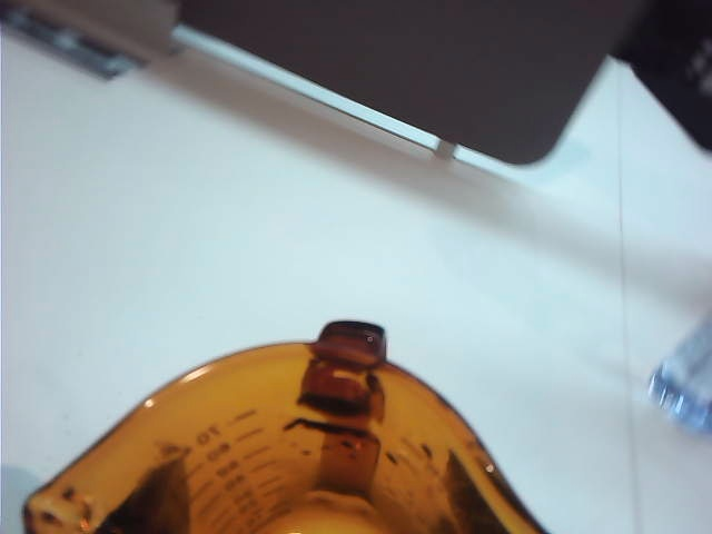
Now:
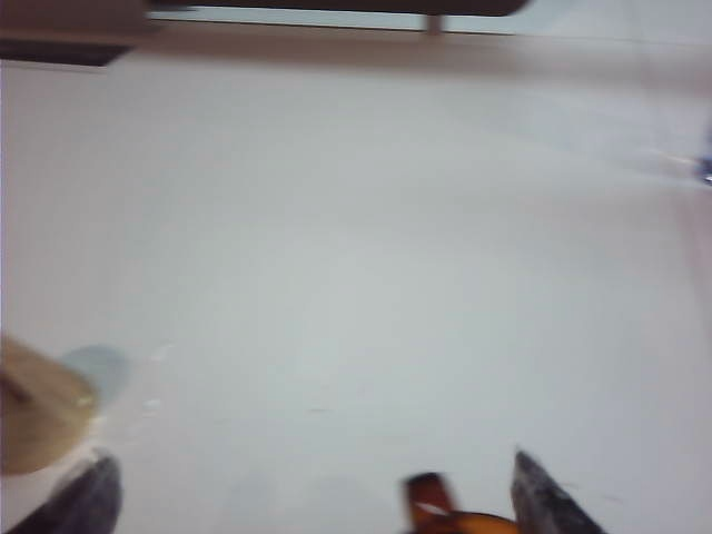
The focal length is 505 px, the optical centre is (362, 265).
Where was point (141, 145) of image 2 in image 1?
[130, 192]
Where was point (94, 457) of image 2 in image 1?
out of view
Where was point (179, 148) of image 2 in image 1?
[169, 209]
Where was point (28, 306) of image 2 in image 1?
out of view
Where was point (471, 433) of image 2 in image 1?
out of view
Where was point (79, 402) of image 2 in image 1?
out of view
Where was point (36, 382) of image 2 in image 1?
out of view
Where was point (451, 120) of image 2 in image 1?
[441, 263]
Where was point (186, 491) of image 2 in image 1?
out of view
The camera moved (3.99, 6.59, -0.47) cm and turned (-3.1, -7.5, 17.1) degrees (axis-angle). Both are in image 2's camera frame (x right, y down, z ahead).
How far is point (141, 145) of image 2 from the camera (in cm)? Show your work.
Same point in image 1: (130, 192)
Lens distortion: small
Without the rotation = (130, 192) rotated by (3.1, 7.5, -17.1) degrees = (190, 228)
Parallax in y = 228 − 145 = 83 px
Pixels from centre = 228 − 265 = -37 px
Depth = (focal length × move down − pixels from centre × move ahead) / parallax = (505 × 6.59 − (-37) × (-0.47)) / 83 = (3327.95 − 17.39) / 83 = 3310.56 / 83 = 39.9 cm
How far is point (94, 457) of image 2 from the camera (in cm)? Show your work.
Same point in image 1: out of view, so can't triangulate
Depth by eye ≈ 21.3 cm
